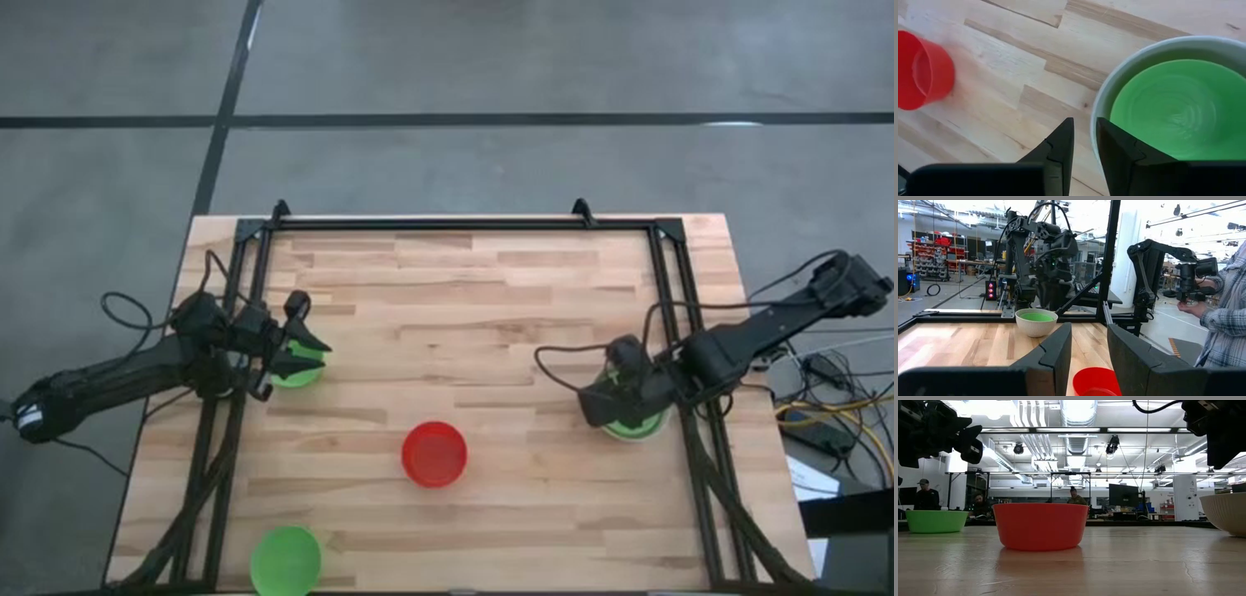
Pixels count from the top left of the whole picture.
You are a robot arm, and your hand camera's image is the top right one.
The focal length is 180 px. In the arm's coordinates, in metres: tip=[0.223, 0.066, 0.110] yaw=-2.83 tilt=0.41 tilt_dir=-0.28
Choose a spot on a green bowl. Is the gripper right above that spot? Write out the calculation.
Green bowl: pixel (1175, 109)
Going straight down, the gripper lands at: (1105, 108)
Offset right in the picture ≈ 0.068 m
Offset up in the picture ≈ -0.003 m
Picture right, in the arm's axes = (cos(yaw), sin(yaw)) = (cos(-2.83), sin(-2.83)) = (-0.952, -0.307)
Picture up, in the arm's axes = (-sin(yaw), cos(yaw)) = (0.307, -0.952)
Move = offset right × picture right + offset up × picture up = 0.068 × (-0.952, -0.307) + (-0.003) × (0.307, -0.952) = (-0.066, -0.018) m
New position = tip + move = (0.223, 0.066) + (-0.066, -0.018) = (0.157, 0.048) m
Length of the move = √((-0.066)² + (-0.018)²) = 0.068 m
Lined up (within 0.02 m)? 0.068 ≥ 0.02, so no
